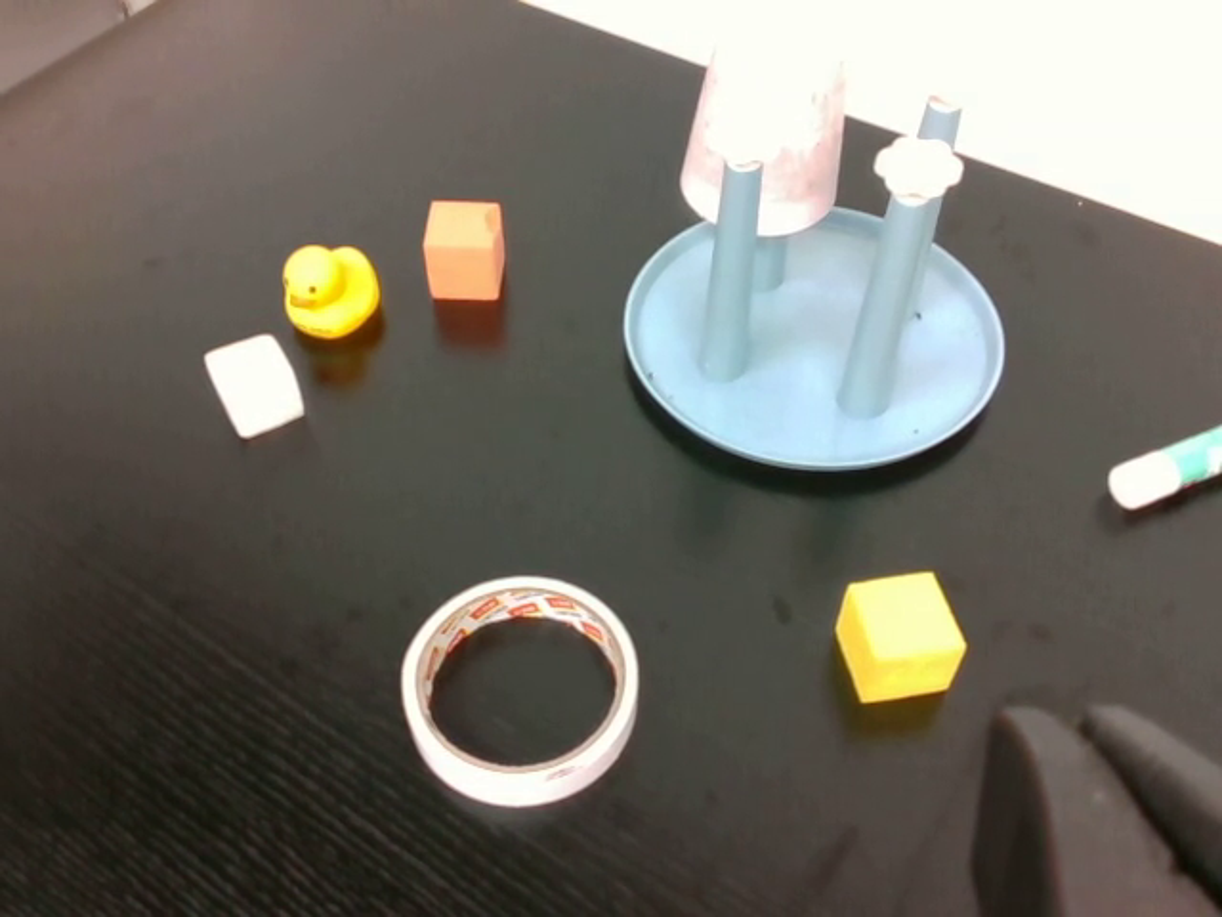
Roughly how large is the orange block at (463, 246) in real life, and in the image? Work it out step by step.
True span ≈ 5.2 cm
Edge pixels: (463, 203), (463, 298)
Span in the image = 298 - 203 = 95 px
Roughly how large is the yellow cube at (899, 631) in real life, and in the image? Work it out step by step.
True span ≈ 4.7 cm
Edge pixels: (890, 577), (910, 695)
Span in the image = √((910 - 890)² + (695 - 577)²) = 120 px
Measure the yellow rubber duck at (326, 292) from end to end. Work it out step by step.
True span ≈ 4.8 cm
Edge pixels: (285, 292), (379, 292)
Span in the image = 379 - 285 = 94 px
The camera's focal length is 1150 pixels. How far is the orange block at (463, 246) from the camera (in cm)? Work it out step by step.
Depth = focal length × true span / span in the image = 1150 × 5.2 / 95 = 62.9 cm
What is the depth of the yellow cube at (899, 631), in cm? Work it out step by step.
Depth = focal length × true span / span in the image = 1150 × 4.7 / 120 = 45.0 cm
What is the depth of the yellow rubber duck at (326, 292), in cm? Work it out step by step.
Depth = focal length × true span / span in the image = 1150 × 4.8 / 94 = 58.7 cm
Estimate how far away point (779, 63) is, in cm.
48.3
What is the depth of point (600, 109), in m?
0.745
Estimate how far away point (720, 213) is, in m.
0.516
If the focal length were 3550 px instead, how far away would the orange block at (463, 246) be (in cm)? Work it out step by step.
Depth = focal length × true span / span in the image = 3550 × 5.2 / 95 = 194.3 cm
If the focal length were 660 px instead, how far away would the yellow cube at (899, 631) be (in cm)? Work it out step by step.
Depth = focal length × true span / span in the image = 660 × 4.7 / 120 = 25.9 cm
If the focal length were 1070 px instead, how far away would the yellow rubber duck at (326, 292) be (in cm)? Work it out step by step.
Depth = focal length × true span / span in the image = 1070 × 4.8 / 94 = 54.6 cm
